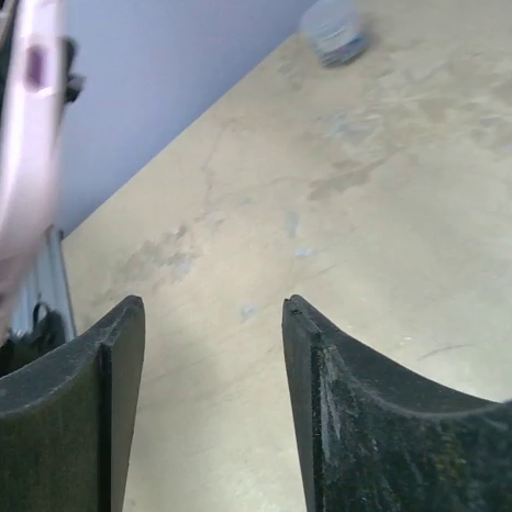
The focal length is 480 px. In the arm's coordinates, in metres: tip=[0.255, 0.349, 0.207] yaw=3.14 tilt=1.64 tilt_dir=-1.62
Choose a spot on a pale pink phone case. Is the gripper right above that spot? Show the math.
Pale pink phone case: at (23, 198)
Going straight down, the gripper lands at: (213, 304)
Gap right in the picture ≈ -0.006 m
Gap up in the picture ≈ -0.011 m, ignoring height (the point only appears above the landing spot because of the viewpoint)
Picture right, in the arm's axes = (cos(yaw), sin(yaw)) = (cos(3.14), sin(3.14)) = (-1.000, 0.002)
Picture up, in the arm's axes = (-sin(yaw), cos(yaw)) = (-0.002, -1.000)
Move = gap right × picture right + gap up × picture up = -0.006 × (-1.000, 0.002) + (-0.011) × (-0.002, -1.000) = (0.006, 0.011) m
Goal = tip + move = (0.255, 0.349) + (0.006, 0.011) = (0.261, 0.360) m
Length of the move = √(0.006² + 0.011²) = 0.013 m
Lined up (within 0.02 m)? 0.013 < 0.02, so yes
